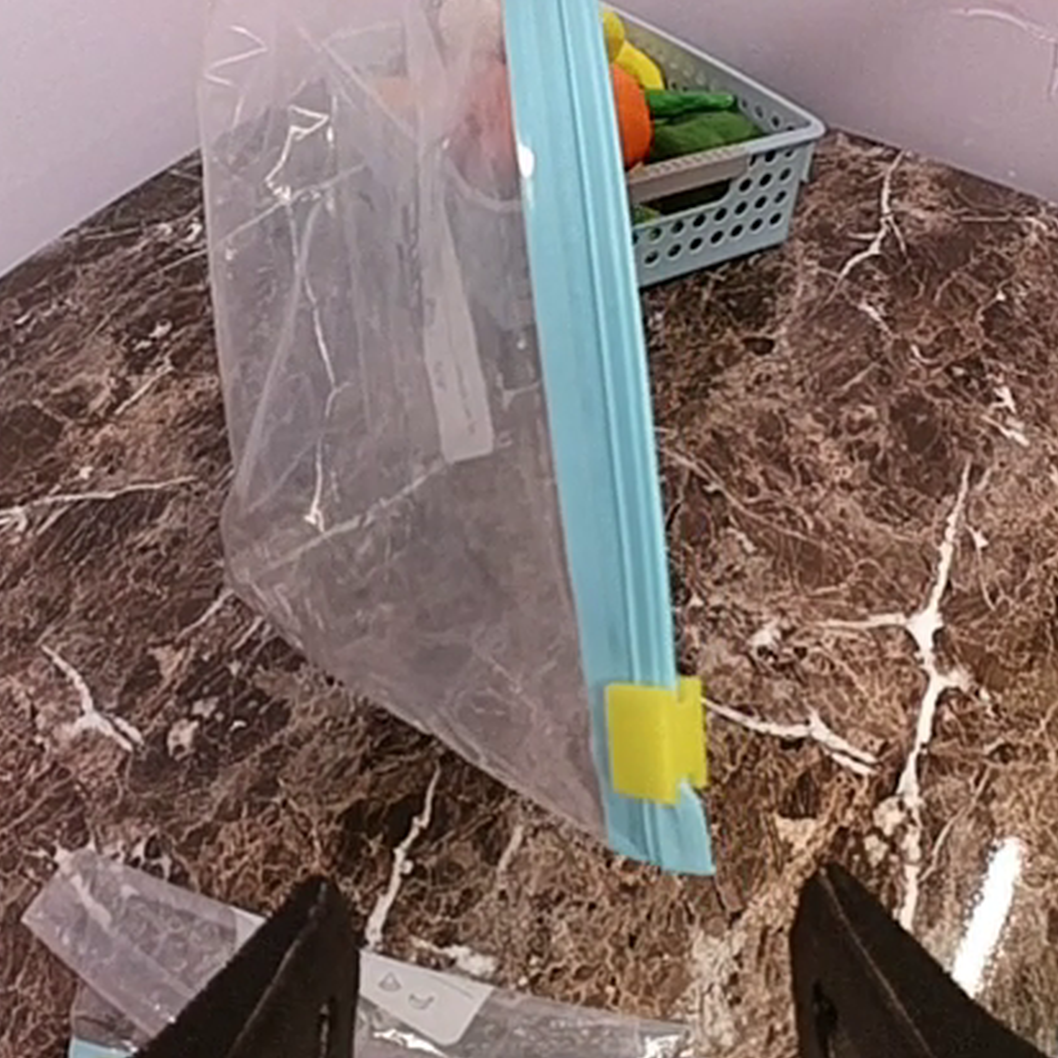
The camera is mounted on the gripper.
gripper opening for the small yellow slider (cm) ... 1
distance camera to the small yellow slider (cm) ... 10
